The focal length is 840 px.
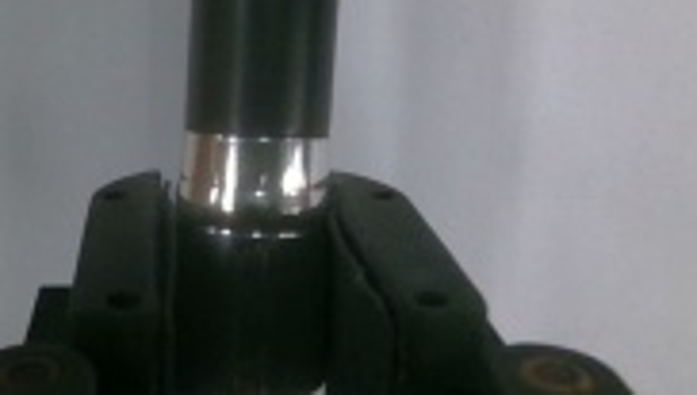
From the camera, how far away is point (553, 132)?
14.9 centimetres

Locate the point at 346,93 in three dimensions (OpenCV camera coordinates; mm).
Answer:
(-1, -18, 146)

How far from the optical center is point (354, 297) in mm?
84

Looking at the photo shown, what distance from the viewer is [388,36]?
0.478ft

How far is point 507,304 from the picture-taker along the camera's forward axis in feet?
0.49

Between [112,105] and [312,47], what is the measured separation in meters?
0.07

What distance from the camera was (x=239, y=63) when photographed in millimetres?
77

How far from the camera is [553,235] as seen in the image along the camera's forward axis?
150mm

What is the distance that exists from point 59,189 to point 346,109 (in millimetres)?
53

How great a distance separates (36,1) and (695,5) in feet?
0.36

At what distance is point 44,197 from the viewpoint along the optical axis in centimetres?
14.3

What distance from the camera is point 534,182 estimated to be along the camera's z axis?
0.490 feet

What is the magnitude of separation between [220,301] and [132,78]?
0.227 feet

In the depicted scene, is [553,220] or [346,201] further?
[553,220]

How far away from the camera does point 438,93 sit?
0.15 m

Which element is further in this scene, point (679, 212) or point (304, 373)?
point (679, 212)

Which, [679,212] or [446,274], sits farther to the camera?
[679,212]

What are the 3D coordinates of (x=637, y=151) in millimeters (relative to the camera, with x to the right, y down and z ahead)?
(46, -8, 150)

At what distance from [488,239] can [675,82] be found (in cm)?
3.9

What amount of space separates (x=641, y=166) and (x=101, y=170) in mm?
91

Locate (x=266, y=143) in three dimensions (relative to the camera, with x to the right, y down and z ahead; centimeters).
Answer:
(-0.8, -0.5, 8.1)
